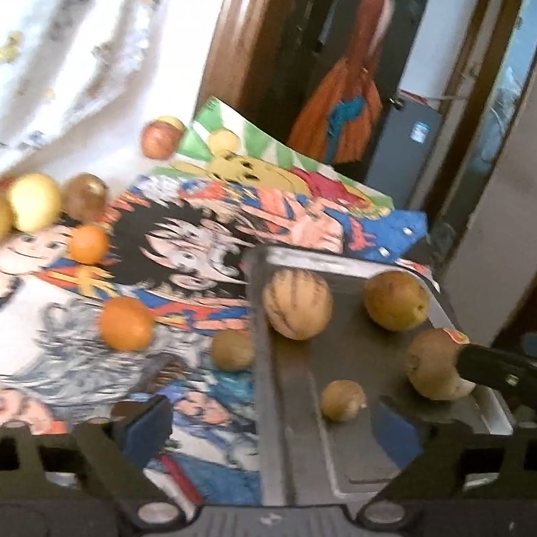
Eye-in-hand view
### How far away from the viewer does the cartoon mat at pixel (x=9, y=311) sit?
222 mm

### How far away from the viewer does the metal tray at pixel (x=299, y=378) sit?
262 mm

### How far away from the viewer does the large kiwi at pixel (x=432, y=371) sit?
255 mm

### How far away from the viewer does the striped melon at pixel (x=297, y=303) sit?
268 mm

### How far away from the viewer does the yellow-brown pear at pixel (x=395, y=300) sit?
305 mm

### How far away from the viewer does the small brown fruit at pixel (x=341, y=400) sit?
232 mm

